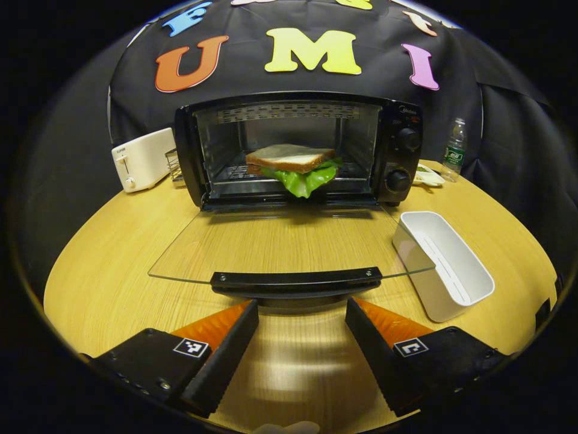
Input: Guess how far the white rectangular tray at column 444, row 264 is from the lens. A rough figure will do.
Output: 17 centimetres.
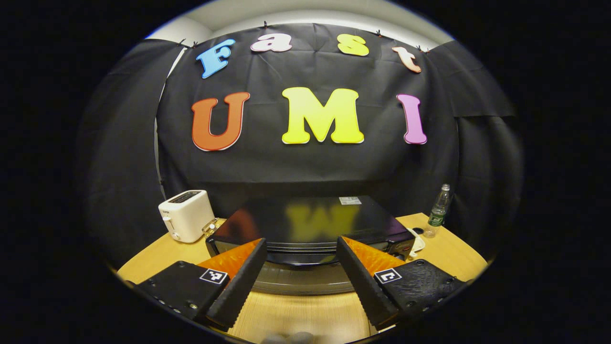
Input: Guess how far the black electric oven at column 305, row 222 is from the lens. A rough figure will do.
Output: 26 centimetres.
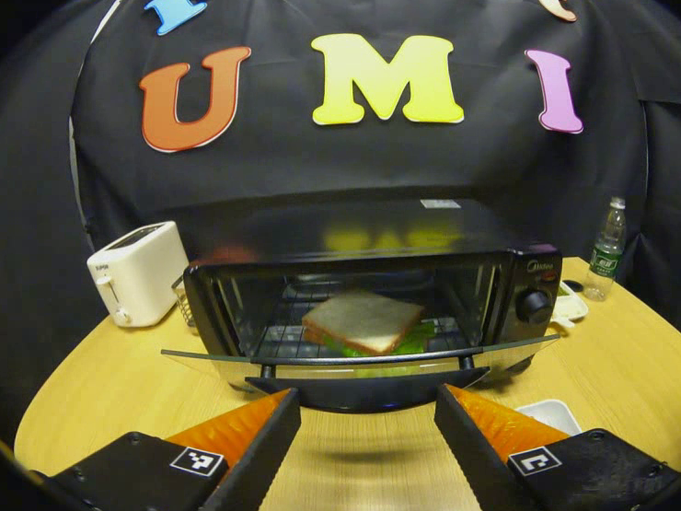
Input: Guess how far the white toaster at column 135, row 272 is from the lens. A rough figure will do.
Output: 41 centimetres.
